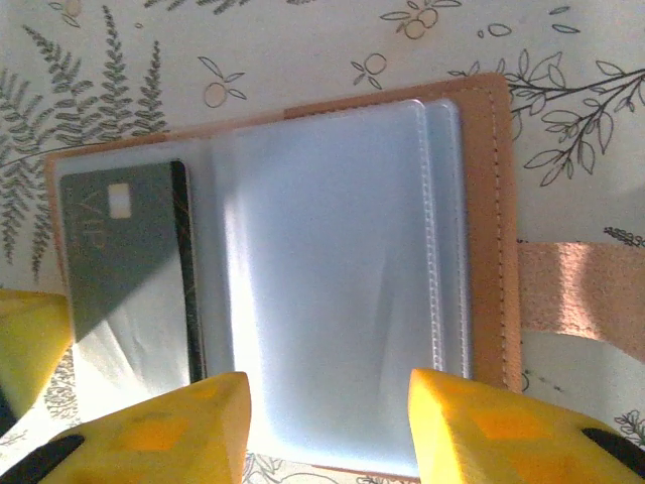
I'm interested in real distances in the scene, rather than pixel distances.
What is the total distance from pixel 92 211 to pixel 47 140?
5.0 cm

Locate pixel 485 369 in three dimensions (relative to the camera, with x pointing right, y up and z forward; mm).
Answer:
(41, -33, 100)

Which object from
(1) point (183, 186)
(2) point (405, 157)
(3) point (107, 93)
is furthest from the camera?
(3) point (107, 93)

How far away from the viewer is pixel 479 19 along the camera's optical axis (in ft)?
0.312

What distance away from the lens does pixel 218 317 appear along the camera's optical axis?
0.393 ft

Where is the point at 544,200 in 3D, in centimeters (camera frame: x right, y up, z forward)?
(5.2, 1.0, 9.3)

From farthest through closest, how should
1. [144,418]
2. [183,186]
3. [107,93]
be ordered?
[107,93] → [183,186] → [144,418]

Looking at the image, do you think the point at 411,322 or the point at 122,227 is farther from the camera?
the point at 122,227

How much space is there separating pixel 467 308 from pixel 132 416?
0.078m

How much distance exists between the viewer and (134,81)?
136mm

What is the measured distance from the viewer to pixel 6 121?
0.163 m

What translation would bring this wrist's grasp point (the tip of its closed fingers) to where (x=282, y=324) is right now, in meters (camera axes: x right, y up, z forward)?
(-0.013, 0.012, 0.019)

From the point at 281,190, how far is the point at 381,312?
43 mm

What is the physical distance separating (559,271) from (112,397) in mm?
143

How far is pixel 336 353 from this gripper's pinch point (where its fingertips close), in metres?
0.015

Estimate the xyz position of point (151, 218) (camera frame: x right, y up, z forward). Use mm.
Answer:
(-54, 7, 121)

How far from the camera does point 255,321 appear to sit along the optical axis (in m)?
0.115

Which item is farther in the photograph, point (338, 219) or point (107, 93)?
point (107, 93)

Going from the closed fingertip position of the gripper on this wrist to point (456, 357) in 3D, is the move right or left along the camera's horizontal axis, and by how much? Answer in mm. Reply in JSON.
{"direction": "right", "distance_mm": 32}

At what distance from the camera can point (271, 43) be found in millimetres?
116

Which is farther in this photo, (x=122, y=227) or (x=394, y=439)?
(x=122, y=227)

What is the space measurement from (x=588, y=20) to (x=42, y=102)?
0.183 m

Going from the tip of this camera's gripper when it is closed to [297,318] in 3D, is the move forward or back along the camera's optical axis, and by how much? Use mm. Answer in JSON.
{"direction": "forward", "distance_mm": 17}

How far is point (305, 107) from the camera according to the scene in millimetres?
114

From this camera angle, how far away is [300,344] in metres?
0.111

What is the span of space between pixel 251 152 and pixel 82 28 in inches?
3.63

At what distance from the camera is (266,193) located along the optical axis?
0.111 m
